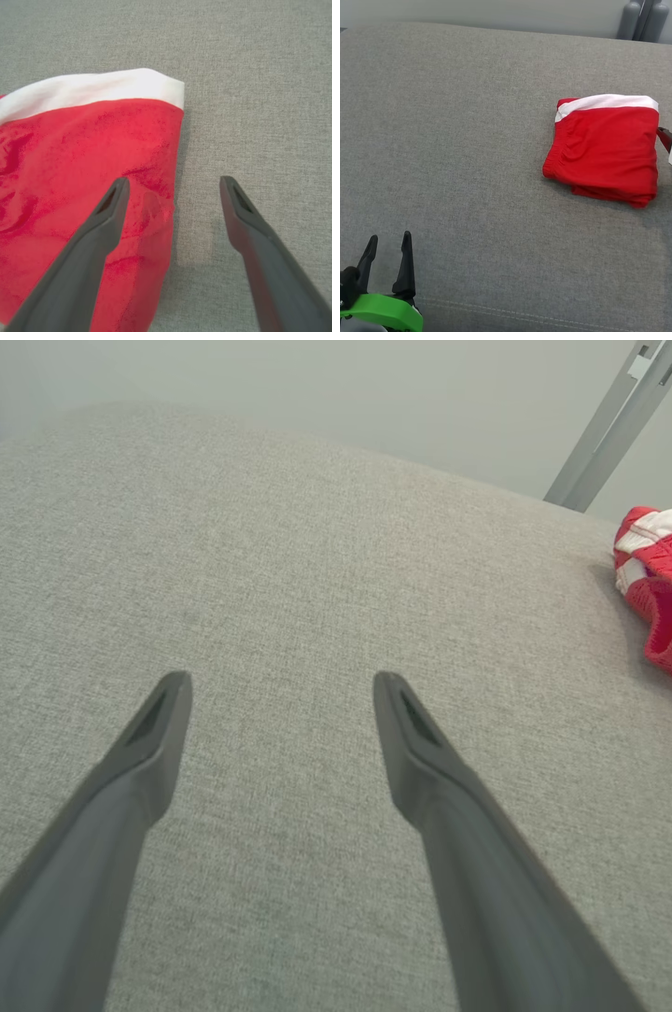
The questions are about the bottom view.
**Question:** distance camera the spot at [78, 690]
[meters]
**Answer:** about 0.167 meters

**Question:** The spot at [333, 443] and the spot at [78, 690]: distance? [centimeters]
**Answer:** about 34.7 centimeters

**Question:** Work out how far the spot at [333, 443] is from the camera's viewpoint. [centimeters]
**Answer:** about 41.6 centimeters

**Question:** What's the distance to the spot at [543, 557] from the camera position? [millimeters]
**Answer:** about 338 millimeters

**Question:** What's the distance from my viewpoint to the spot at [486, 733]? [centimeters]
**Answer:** about 21.2 centimeters

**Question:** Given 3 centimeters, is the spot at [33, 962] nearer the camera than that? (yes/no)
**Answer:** no

